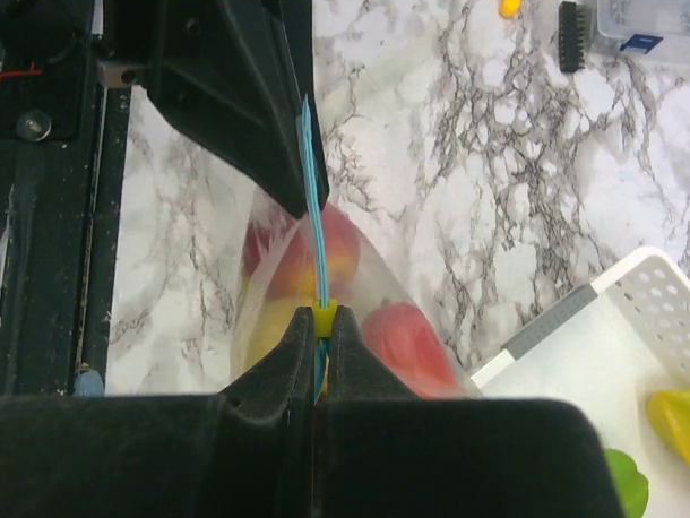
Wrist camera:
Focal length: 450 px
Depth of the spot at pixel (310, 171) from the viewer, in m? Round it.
0.17

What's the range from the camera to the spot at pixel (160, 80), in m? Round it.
0.18

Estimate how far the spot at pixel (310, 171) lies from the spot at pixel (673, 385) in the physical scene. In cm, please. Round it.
40

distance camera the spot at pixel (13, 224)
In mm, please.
386

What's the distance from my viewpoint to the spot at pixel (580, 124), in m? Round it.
0.44

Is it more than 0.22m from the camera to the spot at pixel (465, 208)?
yes

